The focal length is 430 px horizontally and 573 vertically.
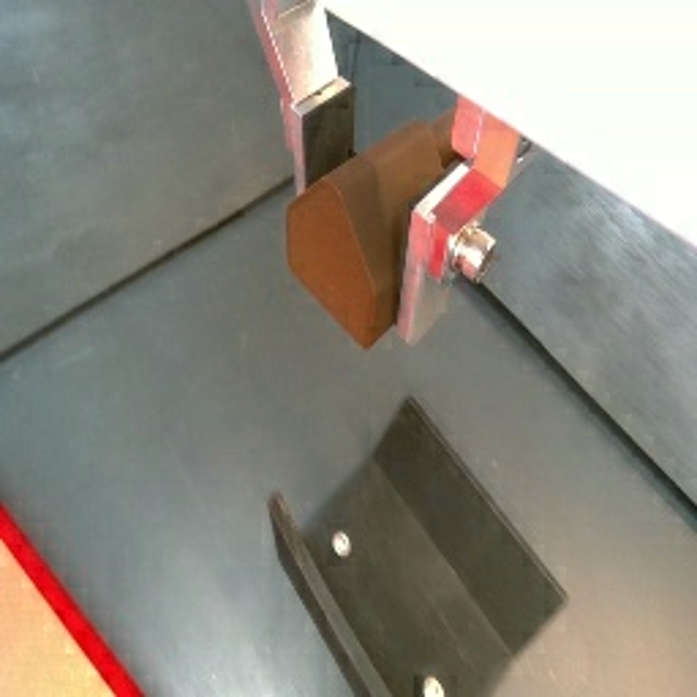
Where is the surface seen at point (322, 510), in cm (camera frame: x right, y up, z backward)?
(-1.1, -7.4, -26.6)

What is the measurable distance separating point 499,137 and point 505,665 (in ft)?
0.730

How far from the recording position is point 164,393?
11.95 inches

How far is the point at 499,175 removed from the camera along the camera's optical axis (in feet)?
0.337

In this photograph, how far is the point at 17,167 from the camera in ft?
0.971

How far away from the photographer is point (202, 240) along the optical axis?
36.8 centimetres

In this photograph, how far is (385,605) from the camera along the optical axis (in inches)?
9.59

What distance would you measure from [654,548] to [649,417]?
0.212 ft

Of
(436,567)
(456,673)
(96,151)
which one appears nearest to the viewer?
(456,673)

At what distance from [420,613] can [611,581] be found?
12.5 centimetres

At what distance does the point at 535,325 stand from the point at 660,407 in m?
0.090

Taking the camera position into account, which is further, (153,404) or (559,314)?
(559,314)

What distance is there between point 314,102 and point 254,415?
0.651ft

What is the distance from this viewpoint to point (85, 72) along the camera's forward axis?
0.310 m

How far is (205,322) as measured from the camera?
332mm

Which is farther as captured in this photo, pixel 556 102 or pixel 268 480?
pixel 268 480

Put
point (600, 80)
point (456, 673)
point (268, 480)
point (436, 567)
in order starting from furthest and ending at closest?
point (268, 480) → point (436, 567) → point (456, 673) → point (600, 80)

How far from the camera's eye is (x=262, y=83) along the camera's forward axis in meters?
0.375

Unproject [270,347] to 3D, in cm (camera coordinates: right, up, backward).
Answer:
(-5.3, 0.3, -32.5)

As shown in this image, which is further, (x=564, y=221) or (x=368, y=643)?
(x=564, y=221)

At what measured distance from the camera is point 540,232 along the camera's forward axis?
12.97 inches

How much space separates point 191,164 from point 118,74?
0.069m

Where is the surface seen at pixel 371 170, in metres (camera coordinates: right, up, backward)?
(0.009, 0.040, -0.126)
